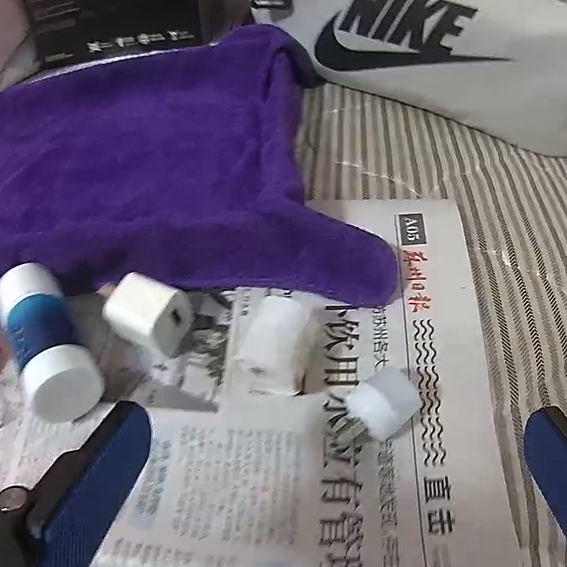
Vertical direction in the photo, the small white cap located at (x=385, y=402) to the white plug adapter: up.
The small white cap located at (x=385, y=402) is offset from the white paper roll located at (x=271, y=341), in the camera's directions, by 0.044 m right, 0.024 m down and 0.002 m back.
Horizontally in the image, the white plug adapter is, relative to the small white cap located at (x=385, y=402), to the left.
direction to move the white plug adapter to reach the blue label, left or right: left
